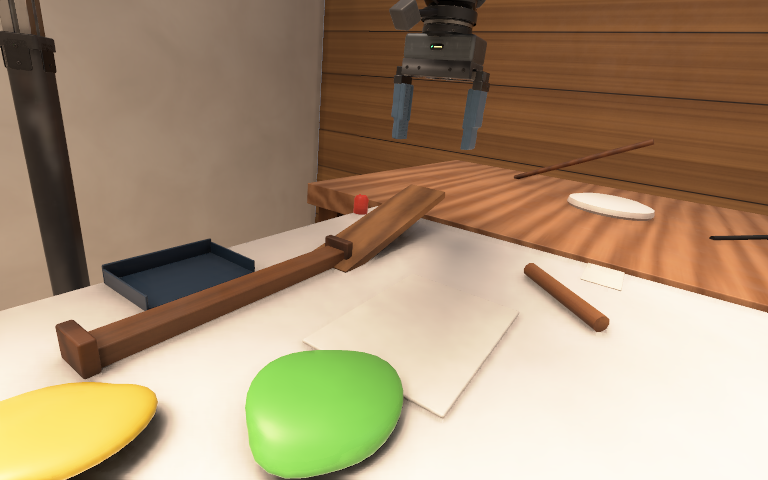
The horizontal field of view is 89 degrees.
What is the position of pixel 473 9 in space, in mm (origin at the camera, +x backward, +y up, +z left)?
(-491, 290, -113)

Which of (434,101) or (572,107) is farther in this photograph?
(434,101)

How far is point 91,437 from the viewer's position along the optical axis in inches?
8.14

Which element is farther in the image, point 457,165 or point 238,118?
point 238,118

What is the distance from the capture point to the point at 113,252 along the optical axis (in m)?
1.78

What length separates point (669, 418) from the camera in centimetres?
30.5

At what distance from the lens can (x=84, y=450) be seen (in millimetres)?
200

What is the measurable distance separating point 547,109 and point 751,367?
170.9cm

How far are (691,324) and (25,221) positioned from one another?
2022mm

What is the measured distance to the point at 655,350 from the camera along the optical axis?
0.40 meters

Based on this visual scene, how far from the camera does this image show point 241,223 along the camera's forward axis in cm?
233.8

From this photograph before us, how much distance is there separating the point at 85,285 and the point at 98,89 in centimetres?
120.2

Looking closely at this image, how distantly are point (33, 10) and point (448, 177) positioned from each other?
0.96 meters

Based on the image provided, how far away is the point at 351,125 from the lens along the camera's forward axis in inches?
98.90

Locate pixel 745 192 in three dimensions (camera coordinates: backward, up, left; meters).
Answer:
(-1.541, 0.188, -1.428)

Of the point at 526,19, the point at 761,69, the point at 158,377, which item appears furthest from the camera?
the point at 526,19

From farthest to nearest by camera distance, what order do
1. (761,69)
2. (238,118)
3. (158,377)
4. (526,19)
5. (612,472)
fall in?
(238,118) > (526,19) > (761,69) > (158,377) > (612,472)

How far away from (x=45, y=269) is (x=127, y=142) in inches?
24.20

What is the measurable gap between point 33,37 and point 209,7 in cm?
150.3

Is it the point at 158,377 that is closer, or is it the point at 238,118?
the point at 158,377

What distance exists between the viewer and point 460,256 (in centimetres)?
59.2

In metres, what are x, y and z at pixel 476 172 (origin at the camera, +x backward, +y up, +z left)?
(-1.343, 0.232, -0.318)

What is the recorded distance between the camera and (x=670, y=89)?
5.236ft
